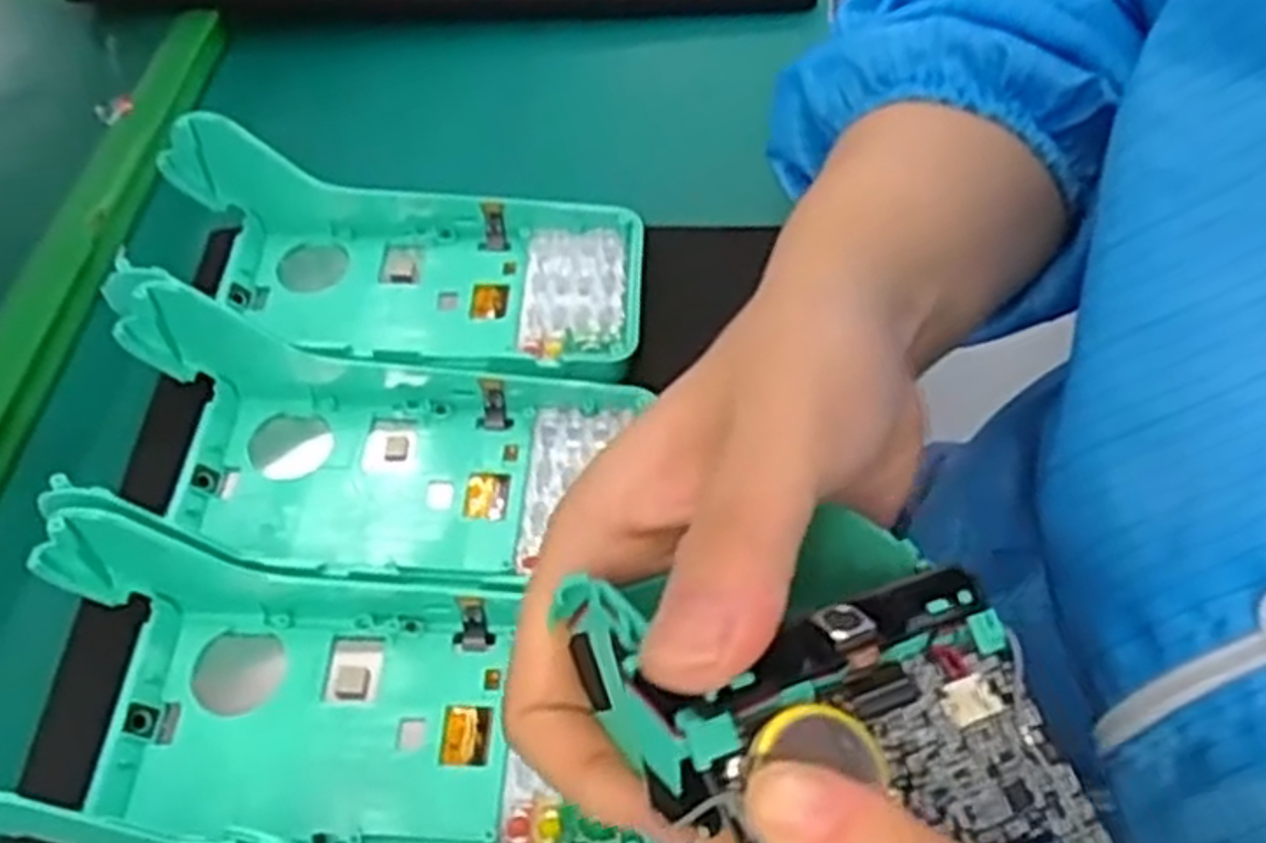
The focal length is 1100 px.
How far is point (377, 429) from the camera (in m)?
0.308
